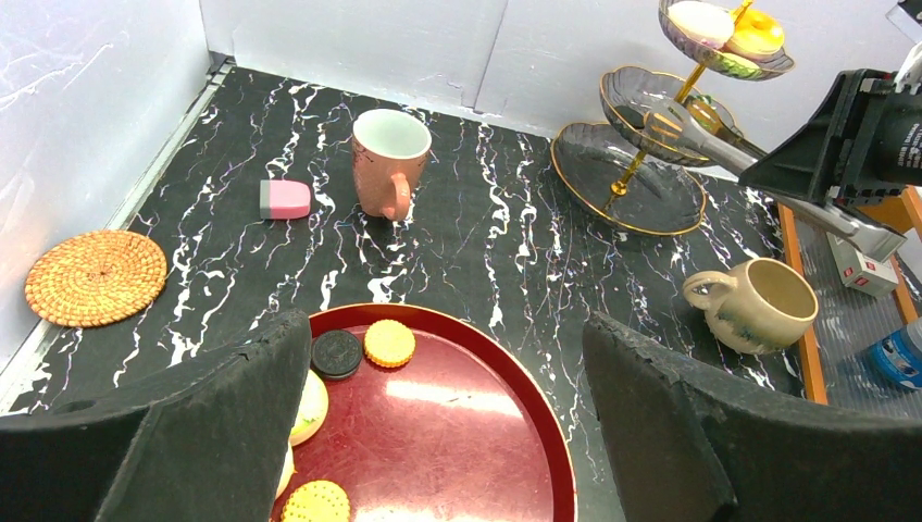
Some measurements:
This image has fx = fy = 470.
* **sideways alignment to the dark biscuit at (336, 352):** left 10.1cm
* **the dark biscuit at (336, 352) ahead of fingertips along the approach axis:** 12.5cm
